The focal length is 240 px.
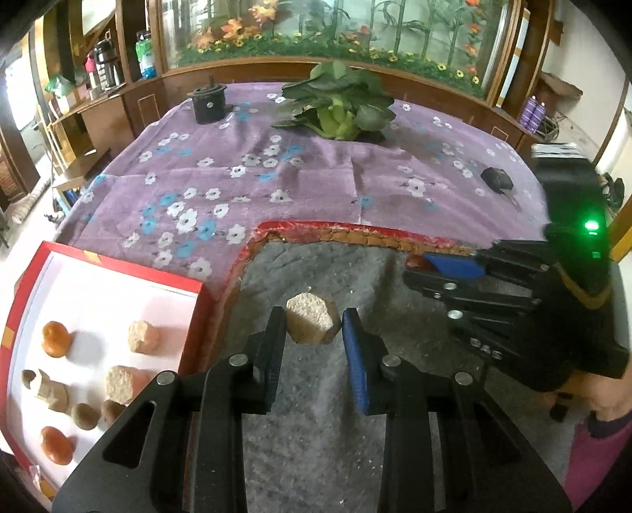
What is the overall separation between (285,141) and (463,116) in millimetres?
1277

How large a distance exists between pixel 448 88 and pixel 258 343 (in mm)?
1408

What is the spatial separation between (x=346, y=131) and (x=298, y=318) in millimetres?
274

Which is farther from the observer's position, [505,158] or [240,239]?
[505,158]

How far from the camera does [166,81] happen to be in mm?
856

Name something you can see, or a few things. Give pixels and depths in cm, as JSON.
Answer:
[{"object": "red tray", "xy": [197, 315], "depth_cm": 14.5}, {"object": "grey mat", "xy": [316, 454], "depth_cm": 11.4}, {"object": "pale hexagonal block", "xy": [311, 322], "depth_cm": 11.5}]

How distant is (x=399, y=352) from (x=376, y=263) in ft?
0.241

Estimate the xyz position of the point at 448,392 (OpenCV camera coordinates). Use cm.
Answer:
(4.6, 4.5, 6.4)

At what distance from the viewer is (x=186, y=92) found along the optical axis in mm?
943

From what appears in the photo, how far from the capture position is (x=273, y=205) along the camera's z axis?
234 millimetres

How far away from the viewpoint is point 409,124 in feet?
1.312

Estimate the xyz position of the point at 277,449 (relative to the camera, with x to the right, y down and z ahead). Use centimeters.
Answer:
(-2.2, 11.8, 11.4)

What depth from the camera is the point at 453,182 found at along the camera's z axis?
11.74 inches

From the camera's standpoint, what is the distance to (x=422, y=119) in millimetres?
434

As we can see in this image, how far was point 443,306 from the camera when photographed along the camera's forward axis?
0.181 m

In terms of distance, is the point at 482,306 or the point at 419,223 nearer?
the point at 482,306

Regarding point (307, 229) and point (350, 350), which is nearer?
point (350, 350)

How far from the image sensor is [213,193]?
0.801 feet
